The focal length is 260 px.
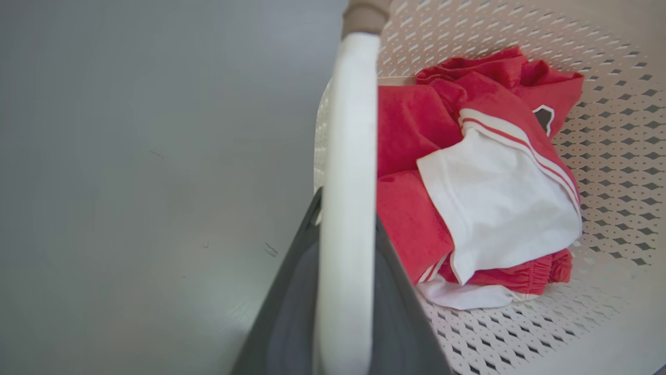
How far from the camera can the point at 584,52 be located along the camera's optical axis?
0.620ft

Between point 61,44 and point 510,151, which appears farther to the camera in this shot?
point 61,44

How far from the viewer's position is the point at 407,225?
0.15 m

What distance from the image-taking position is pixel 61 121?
0.30 meters

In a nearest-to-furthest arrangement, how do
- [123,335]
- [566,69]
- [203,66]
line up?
[566,69] < [123,335] < [203,66]

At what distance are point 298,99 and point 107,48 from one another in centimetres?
25.1

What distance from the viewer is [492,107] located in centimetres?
16.6

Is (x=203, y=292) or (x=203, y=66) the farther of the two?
(x=203, y=66)

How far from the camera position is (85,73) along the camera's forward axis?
0.994 ft

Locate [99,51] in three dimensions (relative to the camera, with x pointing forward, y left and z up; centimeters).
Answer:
(30.6, 29.3, 16.1)

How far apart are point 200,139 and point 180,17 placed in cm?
17.7

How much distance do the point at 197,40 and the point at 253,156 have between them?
0.19 m

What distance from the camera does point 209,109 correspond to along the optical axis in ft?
1.05

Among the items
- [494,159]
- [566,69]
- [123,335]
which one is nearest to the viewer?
[494,159]

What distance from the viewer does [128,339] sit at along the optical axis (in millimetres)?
268

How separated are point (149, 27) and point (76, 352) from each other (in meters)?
0.40

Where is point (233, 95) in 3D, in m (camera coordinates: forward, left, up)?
(0.327, 0.127, 0.109)

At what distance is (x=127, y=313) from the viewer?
0.27m

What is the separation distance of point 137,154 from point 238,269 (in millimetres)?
181

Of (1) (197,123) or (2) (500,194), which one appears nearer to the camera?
(2) (500,194)

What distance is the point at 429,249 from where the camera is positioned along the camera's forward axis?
0.16 meters

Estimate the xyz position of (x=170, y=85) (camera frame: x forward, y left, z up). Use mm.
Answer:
(326, 210, 122)

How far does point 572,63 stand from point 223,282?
15.36 inches
